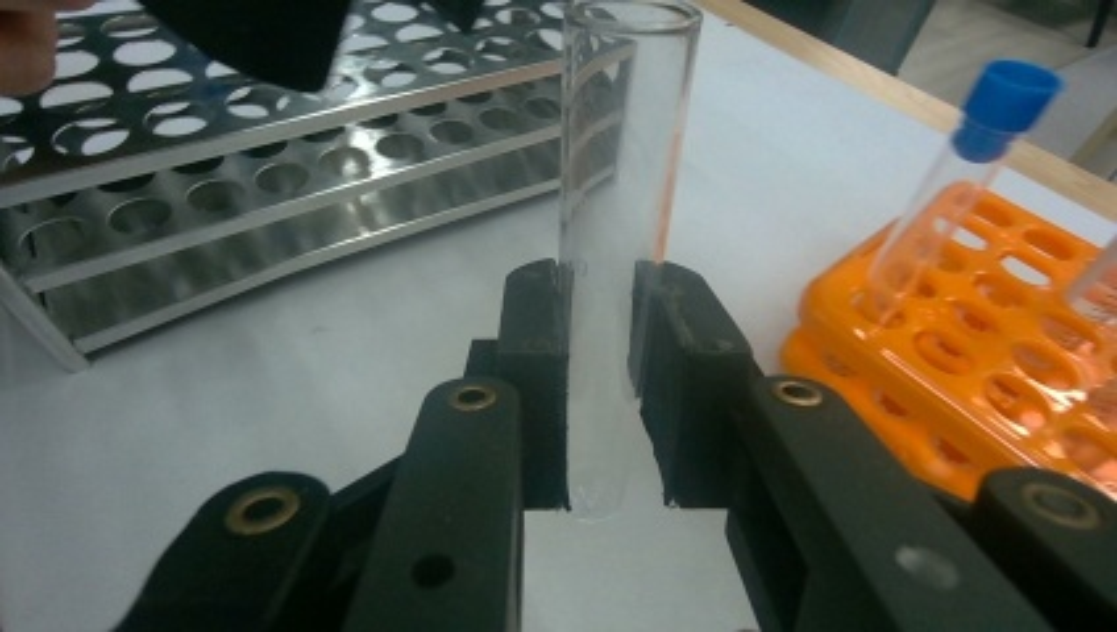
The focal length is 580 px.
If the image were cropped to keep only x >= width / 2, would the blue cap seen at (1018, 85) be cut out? no
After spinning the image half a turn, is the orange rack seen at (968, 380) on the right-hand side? no
